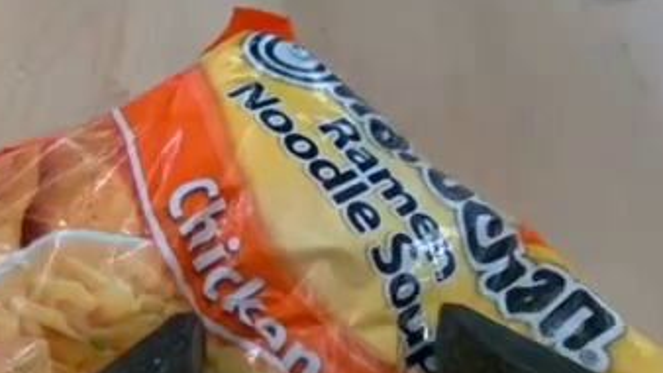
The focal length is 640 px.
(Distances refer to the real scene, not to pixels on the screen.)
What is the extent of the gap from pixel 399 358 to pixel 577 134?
117 mm

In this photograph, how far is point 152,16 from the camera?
7.21 inches

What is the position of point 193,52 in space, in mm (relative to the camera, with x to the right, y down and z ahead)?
(-39, -38, 179)

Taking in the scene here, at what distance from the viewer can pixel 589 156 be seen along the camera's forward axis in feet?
0.632

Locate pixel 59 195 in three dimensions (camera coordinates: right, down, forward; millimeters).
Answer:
(-50, 1, 112)

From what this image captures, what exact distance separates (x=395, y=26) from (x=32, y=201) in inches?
5.11

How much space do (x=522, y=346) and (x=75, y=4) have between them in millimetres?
152

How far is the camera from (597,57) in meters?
0.219

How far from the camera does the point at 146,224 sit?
4.25 inches

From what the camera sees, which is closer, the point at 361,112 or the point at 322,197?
the point at 322,197

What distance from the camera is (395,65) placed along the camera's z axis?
0.195 m

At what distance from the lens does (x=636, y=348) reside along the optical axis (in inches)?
4.46

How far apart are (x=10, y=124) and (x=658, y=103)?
0.191 metres

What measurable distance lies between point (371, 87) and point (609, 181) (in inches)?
2.81

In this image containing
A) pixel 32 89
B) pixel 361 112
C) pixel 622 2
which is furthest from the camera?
pixel 622 2

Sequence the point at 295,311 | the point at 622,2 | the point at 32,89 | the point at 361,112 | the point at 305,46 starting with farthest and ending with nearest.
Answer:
the point at 622,2, the point at 305,46, the point at 32,89, the point at 361,112, the point at 295,311

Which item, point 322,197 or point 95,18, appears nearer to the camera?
point 322,197

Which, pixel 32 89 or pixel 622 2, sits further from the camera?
pixel 622 2

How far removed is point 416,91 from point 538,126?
37 millimetres

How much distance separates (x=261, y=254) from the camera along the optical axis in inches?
4.14

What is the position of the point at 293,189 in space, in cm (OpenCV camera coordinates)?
(-0.7, 0.1, 11.2)

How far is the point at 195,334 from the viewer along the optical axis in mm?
95

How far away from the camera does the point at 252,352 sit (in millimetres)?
103
